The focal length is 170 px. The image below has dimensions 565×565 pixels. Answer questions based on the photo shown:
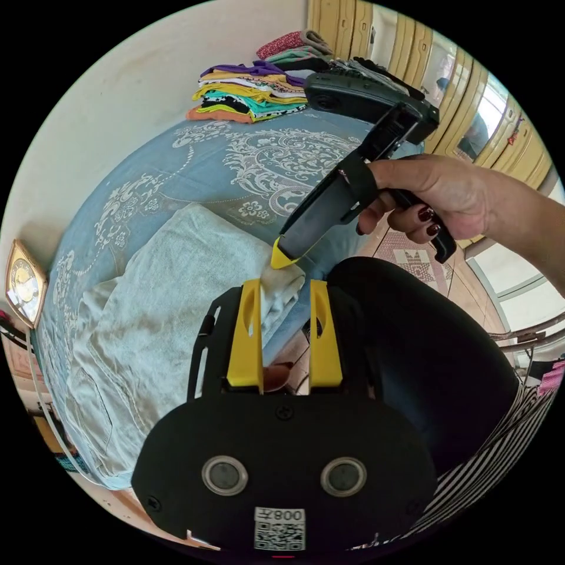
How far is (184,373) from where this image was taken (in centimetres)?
21.0

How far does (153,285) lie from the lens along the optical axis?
247 mm

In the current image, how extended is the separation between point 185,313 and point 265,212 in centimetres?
24.7

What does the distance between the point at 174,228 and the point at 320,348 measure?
336 millimetres

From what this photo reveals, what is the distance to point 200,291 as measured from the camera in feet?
0.811

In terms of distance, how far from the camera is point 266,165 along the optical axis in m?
0.377

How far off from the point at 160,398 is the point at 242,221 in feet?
1.207

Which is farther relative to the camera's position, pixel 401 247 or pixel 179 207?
pixel 401 247

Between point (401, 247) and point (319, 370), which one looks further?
point (401, 247)

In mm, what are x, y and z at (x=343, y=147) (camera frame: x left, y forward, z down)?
(-197, 418, -480)

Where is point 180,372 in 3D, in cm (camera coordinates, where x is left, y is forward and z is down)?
(16.4, 21.0, 13.1)

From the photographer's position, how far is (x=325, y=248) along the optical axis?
0.296m

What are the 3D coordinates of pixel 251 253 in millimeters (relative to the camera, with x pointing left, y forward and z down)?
(56, 262, -58)

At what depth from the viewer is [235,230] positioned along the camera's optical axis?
10.84 inches

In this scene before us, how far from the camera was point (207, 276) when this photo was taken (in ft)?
0.834

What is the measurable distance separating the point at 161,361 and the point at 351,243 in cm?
41.8

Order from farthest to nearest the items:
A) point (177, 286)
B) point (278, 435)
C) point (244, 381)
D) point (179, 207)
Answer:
point (179, 207), point (177, 286), point (244, 381), point (278, 435)

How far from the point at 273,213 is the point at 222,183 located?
181 millimetres

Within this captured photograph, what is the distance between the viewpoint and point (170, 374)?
0.207 meters

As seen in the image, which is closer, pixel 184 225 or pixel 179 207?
pixel 184 225

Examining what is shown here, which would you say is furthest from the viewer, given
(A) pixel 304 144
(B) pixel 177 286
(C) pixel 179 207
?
(A) pixel 304 144

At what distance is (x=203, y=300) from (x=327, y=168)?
0.443 meters

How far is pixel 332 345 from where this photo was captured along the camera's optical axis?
76 mm
